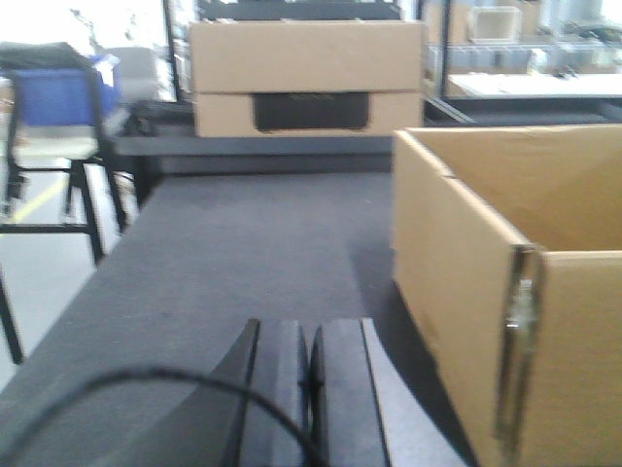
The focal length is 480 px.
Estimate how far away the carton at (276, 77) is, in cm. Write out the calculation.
Actual size ≈ 49.8 cm
Edges: (193, 79), (422, 76)
Apparent size = √((422 - 193)² + (79 - 76)²) = 229 px
Depth = focal length × actual size / apparent size = 480 × 49.8 / 229 = 104.4 cm
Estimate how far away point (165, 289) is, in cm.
62.4
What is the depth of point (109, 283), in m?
0.644
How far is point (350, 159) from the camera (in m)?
1.076
